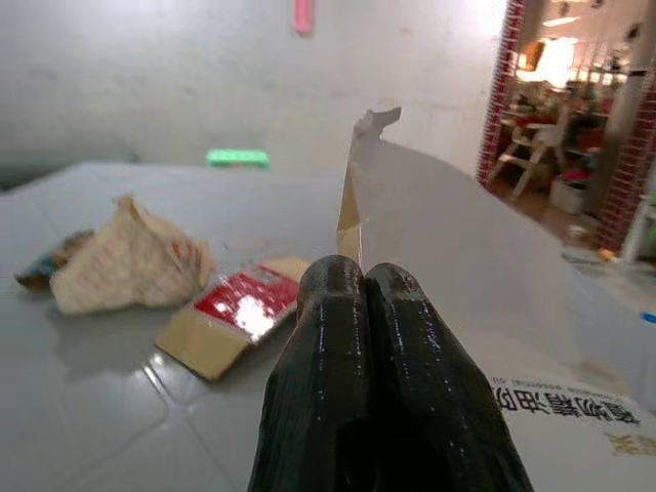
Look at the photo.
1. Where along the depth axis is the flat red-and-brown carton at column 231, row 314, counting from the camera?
31.6 centimetres
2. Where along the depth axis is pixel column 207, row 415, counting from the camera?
24.0 centimetres
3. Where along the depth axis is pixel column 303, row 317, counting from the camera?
7.6 centimetres
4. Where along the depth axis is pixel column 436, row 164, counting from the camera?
17.6 centimetres
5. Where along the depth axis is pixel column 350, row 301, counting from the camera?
7.4 centimetres
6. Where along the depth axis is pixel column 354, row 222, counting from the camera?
13.2 centimetres
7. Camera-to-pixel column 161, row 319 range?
32.8 centimetres
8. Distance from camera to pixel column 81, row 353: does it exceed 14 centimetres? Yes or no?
Yes
